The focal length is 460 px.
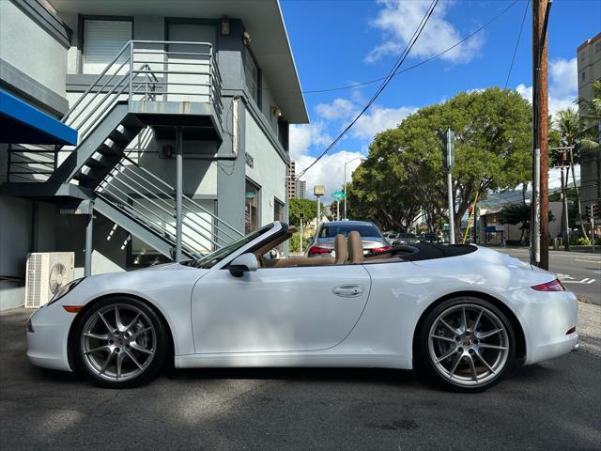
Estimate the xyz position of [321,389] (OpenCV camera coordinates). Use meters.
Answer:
(0.17, 1.29, 3.58)

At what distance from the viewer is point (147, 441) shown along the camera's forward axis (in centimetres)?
272

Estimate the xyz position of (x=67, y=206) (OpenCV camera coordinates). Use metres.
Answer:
(-4.30, -0.35, 8.41)

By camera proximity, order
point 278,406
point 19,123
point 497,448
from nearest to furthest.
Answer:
point 497,448, point 278,406, point 19,123

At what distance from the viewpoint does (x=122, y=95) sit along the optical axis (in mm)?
10234

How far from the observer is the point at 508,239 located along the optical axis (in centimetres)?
6750

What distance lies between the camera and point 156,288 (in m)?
3.55

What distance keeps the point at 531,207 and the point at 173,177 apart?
7692 millimetres

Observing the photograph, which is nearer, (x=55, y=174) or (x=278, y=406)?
(x=278, y=406)

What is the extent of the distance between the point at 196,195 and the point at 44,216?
10.2 feet

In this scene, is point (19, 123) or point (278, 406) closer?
point (278, 406)

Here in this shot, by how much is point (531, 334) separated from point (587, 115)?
41554 mm

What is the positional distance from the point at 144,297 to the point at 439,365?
234 centimetres

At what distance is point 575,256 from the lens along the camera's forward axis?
26.4m

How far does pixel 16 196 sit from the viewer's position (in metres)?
7.87

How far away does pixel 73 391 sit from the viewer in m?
3.54

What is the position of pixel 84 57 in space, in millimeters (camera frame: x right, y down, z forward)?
(-4988, -3879, 10570)

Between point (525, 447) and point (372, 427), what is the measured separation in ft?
2.89

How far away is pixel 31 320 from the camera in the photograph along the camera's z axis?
12.0 feet

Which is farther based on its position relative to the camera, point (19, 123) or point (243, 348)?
point (19, 123)

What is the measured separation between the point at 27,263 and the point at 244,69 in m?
6.67

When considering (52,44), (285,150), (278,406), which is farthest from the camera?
(285,150)

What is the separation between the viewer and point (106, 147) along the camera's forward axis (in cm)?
857
